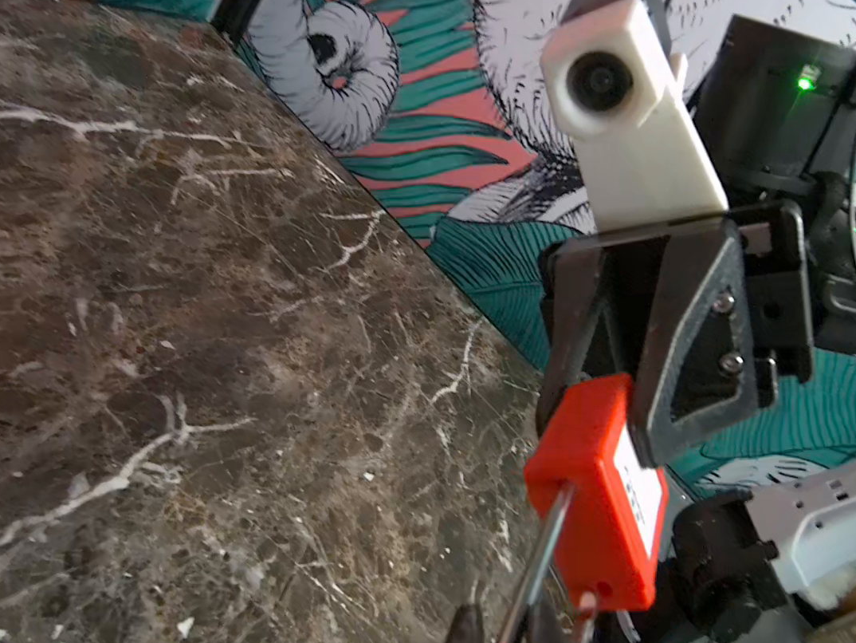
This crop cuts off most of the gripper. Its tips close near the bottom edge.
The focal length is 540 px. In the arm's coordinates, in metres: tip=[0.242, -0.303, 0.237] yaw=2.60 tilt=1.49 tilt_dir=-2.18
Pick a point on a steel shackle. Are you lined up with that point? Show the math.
Steel shackle: pixel (543, 551)
Going straight down, the gripper lands: below the picture
Offset right in the picture ≈ 0.004 m
Offset up in the picture ≈ 0.013 m
Picture right, in the arm's axes = (cos(yaw), sin(yaw)) = (cos(2.60), sin(2.60)) = (-0.857, 0.516)
Picture up, in the arm's axes = (-sin(yaw), cos(yaw)) = (-0.516, -0.857)
Move = offset right * picture right + offset up * picture up = 0.004 * (-0.857, 0.516) + 0.013 * (-0.516, -0.857) = (-0.010, -0.009) m
New position = tip + move = (0.242, -0.303) + (-0.010, -0.009) = (0.232, -0.312) m
Length of the move = sqrt((-0.010)^2 + (-0.009)^2) = 0.013 m
Lined up (within 0.02 m)? 0.013 < 0.02, so yes
